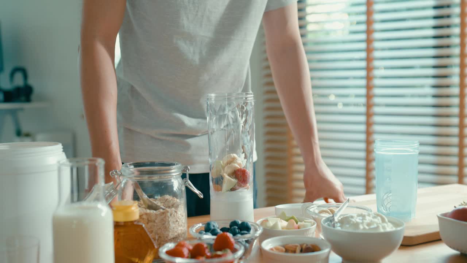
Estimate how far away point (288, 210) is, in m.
1.056
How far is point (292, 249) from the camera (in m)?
0.758
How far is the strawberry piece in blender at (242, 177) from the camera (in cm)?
92.8
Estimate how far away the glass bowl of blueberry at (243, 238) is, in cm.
78.6
